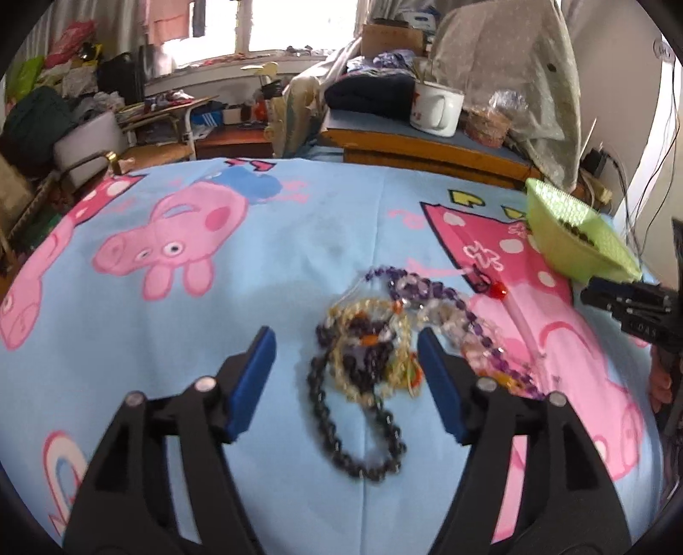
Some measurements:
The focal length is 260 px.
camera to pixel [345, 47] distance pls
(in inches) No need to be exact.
~44 inches
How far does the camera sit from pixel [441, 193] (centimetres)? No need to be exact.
~32 centimetres
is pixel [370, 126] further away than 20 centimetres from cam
Yes
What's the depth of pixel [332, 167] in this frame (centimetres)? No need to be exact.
~33 centimetres
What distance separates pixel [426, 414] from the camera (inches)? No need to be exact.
~5 inches
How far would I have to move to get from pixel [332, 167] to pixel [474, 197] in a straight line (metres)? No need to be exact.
~0.20 metres
